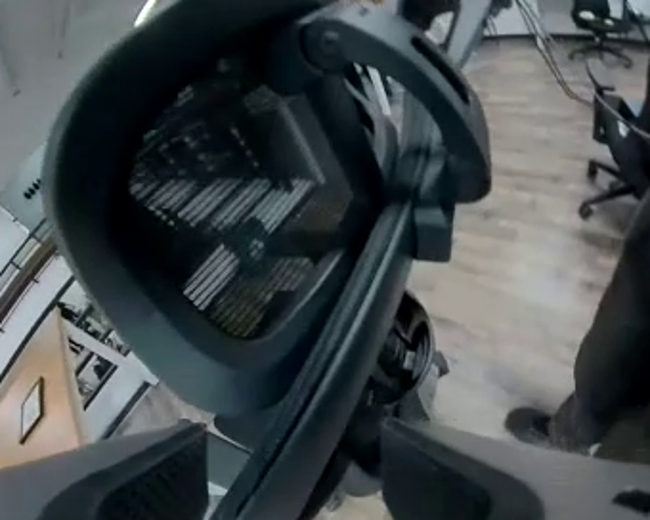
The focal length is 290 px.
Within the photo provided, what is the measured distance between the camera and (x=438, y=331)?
1.159 meters

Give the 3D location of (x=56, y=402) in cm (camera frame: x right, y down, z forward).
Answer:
(-78.4, 40.6, 57.4)

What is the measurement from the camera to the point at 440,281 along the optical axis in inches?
51.61

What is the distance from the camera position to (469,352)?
1050 mm

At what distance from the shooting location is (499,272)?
1.219 metres

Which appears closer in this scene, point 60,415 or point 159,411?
point 60,415

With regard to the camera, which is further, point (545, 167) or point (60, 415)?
point (545, 167)

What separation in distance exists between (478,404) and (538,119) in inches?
82.51

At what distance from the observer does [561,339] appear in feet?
3.061

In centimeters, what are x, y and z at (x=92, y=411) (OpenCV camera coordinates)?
(-148.3, 95.8, 135.0)

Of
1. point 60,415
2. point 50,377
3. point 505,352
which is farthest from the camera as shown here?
point 505,352

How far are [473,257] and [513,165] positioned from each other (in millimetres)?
789

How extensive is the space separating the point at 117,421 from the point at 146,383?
0.323 m

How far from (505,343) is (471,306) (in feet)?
0.697

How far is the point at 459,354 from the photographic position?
106.1cm

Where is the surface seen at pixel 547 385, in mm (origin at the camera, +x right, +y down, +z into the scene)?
(812, 427, 853)

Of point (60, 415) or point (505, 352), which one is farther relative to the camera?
point (505, 352)

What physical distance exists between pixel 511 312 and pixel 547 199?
740 mm

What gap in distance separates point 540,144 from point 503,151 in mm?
267

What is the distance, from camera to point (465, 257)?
1.347 m

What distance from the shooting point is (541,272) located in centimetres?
113.6

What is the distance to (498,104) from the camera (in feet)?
7.052

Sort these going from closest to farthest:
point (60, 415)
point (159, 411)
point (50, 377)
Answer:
point (60, 415), point (50, 377), point (159, 411)
